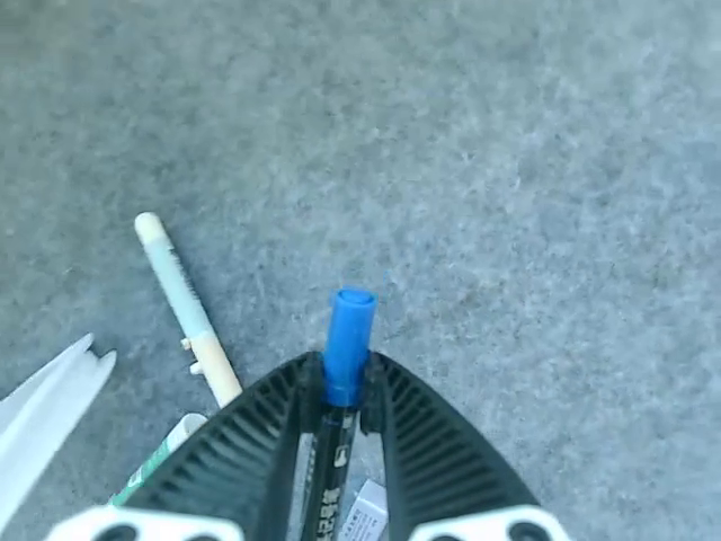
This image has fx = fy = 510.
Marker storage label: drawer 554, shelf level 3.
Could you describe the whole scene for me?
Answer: A dark gripper with ridged fingers is holding a black marker with a blue cap above a mottled grey surface. To the left lie a pale pen-like object, a green and white cylinder and something white with pointed ends. A small white item with print on it is partly visible near the bottom, and the rest of the surface is empty.
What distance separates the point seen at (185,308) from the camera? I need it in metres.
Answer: 0.235 metres
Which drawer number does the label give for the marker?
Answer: The label gives drawer 554 for the marker.
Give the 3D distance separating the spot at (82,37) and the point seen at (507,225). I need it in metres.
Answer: 0.226 metres
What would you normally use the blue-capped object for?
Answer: Writing or marking things.
